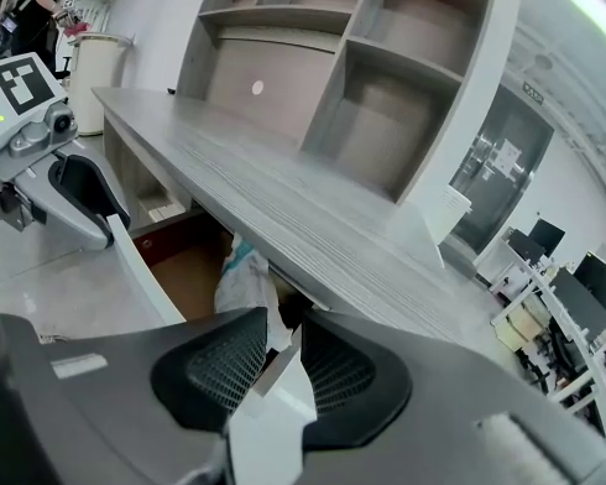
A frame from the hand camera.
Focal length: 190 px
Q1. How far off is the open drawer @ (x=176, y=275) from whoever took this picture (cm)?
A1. Its depth is about 19.9 centimeters.

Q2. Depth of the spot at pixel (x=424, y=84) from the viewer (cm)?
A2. I'd say 29.4 centimeters.

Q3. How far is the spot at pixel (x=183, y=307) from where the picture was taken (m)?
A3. Depth: 0.179 meters.

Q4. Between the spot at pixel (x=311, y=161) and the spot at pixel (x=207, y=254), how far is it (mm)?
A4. roughly 250 millimeters

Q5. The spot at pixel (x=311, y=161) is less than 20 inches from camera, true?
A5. yep

